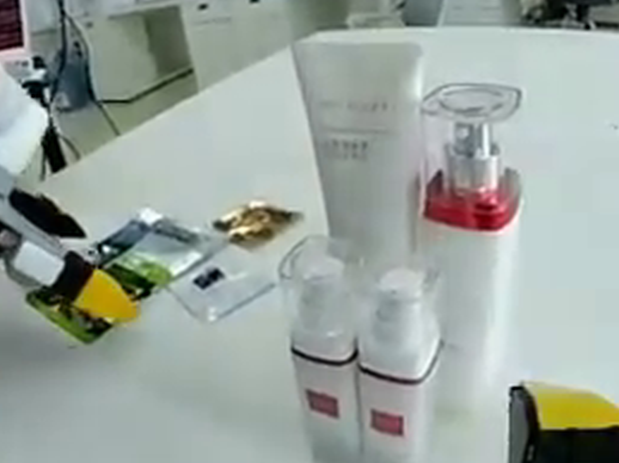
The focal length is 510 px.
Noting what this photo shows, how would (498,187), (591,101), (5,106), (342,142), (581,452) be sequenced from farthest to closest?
(591,101)
(5,106)
(342,142)
(498,187)
(581,452)

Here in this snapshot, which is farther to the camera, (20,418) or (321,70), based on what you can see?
(20,418)

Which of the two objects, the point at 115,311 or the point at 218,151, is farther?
the point at 218,151

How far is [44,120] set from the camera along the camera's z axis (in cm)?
29.9

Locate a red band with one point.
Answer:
[472,206]

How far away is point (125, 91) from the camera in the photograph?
3.65 meters

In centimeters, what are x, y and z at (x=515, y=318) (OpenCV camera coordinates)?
(13.6, 5.9, 31.1)

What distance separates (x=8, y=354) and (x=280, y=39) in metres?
2.64

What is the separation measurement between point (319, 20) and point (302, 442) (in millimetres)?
2814

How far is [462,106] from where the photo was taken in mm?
187

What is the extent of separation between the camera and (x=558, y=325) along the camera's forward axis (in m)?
0.30

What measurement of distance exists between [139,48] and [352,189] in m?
3.90

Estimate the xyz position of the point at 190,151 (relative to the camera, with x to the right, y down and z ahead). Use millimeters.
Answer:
(-156, -105, 645)

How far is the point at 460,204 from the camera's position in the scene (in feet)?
0.65

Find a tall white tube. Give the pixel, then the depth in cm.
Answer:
(359, 146), 21.9 cm

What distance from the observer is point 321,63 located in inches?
8.24

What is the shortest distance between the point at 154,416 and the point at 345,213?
0.17m

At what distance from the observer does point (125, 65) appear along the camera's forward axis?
3569 mm

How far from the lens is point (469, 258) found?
0.667 ft
